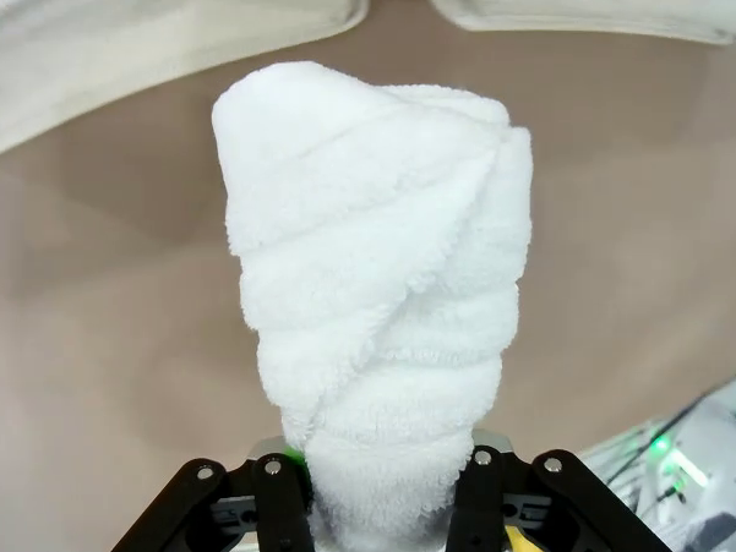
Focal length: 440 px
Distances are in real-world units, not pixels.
Query: Give an estimate of the distance between the spot at pixel 58,513 and the spot at pixel 113,99. Roughly is fine. Answer in a sentence.
Result: distance from the spot at pixel 58,513 to the spot at pixel 113,99 is roughly 30 cm
Query: Determine the additional camera distance of the spot at pixel 58,513 over the spot at pixel 619,525. Roughly is fine. Answer in a sentence.
Result: Subtracting the depth of the spot at pixel 619,525 from that of the spot at pixel 58,513 gives 18 cm.
Query: ok so the spot at pixel 604,190 and the spot at pixel 113,99, which one is further away from the camera in this shot
Answer in a sentence.
Result: Of the pair the spot at pixel 604,190 and the spot at pixel 113,99, the one farther out is the spot at pixel 604,190.
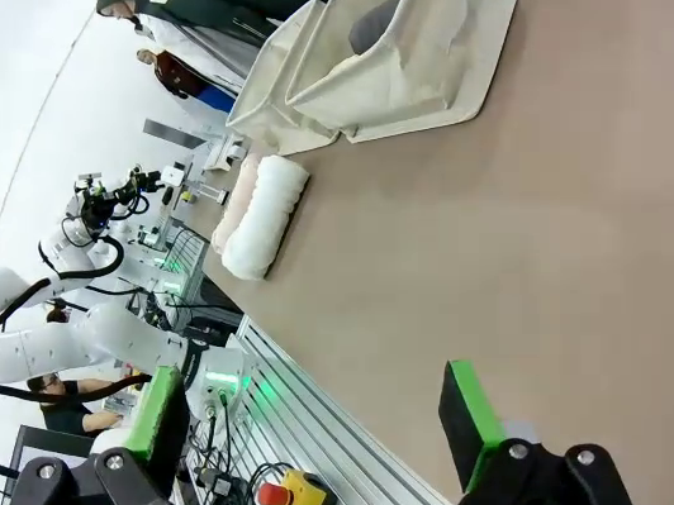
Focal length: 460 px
Query: Give an estimate of the distance between the spot at pixel 113,32 and the spot at pixel 425,120. Roughly is fine. Answer in a sentence.
Result: distance from the spot at pixel 113,32 to the spot at pixel 425,120 is roughly 474 cm
Query: Determine the additional camera distance of the spot at pixel 113,32 over the spot at pixel 577,211. Roughly is fine. Answer in a sentence.
Result: Subtracting the depth of the spot at pixel 577,211 from that of the spot at pixel 113,32 gives 367 cm.
Query: ok so the spot at pixel 142,12 and the spot at pixel 368,347, which one is further away from the camera in this shot
Answer in a sentence.
Result: Of the pair the spot at pixel 142,12 and the spot at pixel 368,347, the one farther out is the spot at pixel 142,12.
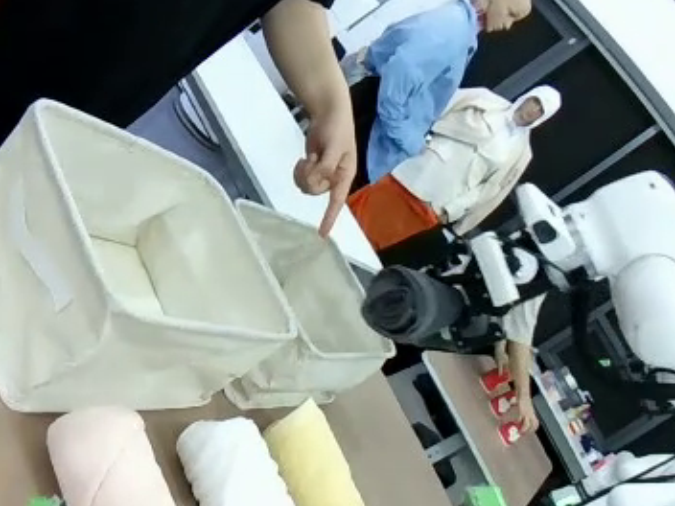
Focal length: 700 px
Query: Give an estimate of the distance between the spot at pixel 516,485 and the spot at pixel 453,391. Roughly is fine. Answer in a sentence.
Result: distance from the spot at pixel 516,485 to the spot at pixel 453,391 is roughly 39 cm
Query: Determine the additional camera distance of the spot at pixel 666,23 over the spot at pixel 581,284. Roughly is fine. Answer in a sentence.
Result: Subtracting the depth of the spot at pixel 581,284 from that of the spot at pixel 666,23 gives 307 cm.
Query: ok so the spot at pixel 420,169 and the spot at pixel 4,301, which one is further away from the camera in this shot
Answer in a sentence.
Result: Of the pair the spot at pixel 420,169 and the spot at pixel 4,301, the one farther out is the spot at pixel 420,169.
